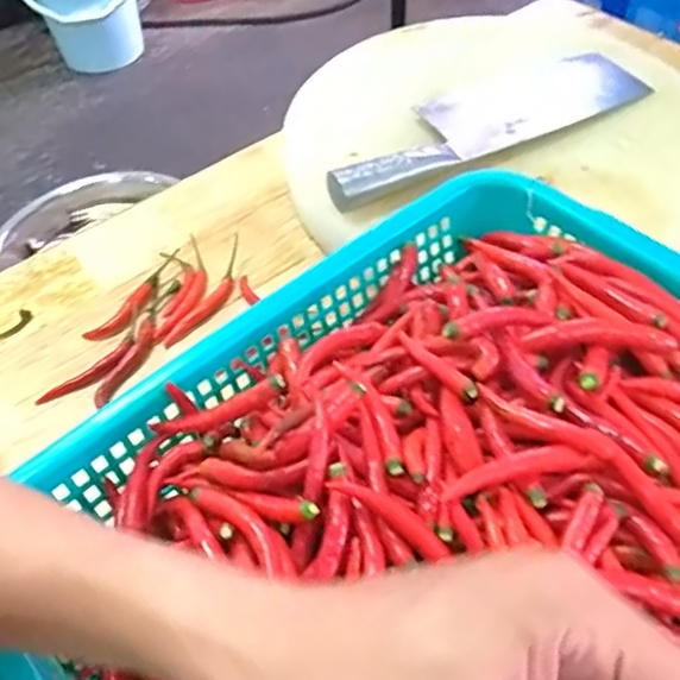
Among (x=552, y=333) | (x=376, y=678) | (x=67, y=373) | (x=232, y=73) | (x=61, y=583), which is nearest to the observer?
(x=376, y=678)

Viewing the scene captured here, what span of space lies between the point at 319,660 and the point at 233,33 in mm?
2395

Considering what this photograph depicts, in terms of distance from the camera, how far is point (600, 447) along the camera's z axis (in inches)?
11.81

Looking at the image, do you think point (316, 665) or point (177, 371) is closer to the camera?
point (316, 665)

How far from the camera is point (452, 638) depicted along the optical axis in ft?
0.582

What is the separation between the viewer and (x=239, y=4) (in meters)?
2.387

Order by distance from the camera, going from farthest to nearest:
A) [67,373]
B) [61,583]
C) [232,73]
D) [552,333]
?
[232,73]
[67,373]
[552,333]
[61,583]

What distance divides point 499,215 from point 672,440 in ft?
0.614

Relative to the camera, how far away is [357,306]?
1.411ft

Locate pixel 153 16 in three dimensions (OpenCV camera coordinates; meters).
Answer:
(-0.608, -1.060, 2.266)

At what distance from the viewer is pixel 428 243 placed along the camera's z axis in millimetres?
446

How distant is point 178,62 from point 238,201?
1767 mm

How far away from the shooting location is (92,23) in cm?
201.9

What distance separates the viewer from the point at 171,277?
1.817 feet

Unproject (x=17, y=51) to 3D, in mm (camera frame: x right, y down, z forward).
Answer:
(-1045, -933, 2243)

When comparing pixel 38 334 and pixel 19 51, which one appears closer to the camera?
pixel 38 334

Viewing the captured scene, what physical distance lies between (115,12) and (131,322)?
5.957 feet

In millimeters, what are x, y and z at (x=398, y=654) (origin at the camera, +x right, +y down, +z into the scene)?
(15, 80, 176)

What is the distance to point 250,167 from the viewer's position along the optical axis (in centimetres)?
64.1

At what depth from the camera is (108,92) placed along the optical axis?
2064mm

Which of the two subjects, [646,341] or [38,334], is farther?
[38,334]

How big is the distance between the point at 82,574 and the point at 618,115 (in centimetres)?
56.7

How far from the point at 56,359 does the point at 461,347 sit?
323 mm
